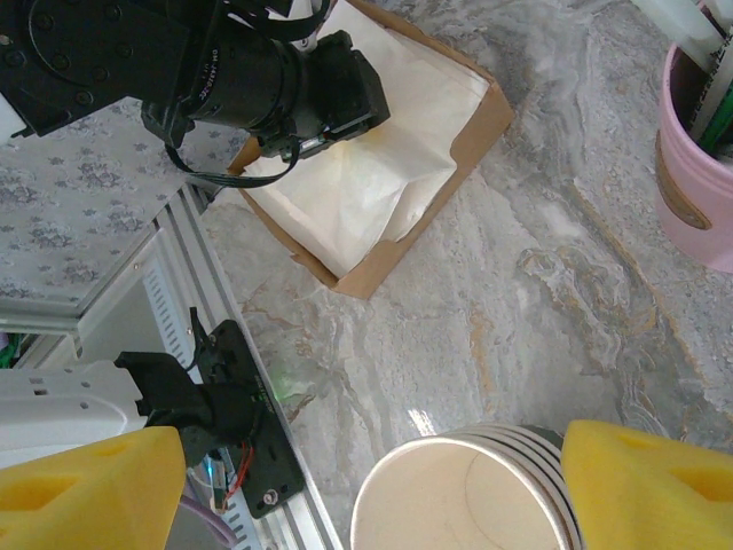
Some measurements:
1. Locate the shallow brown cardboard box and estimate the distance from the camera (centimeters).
x=475, y=127, 34.2 centimeters
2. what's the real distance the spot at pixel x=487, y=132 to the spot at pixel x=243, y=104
20.1 centimeters
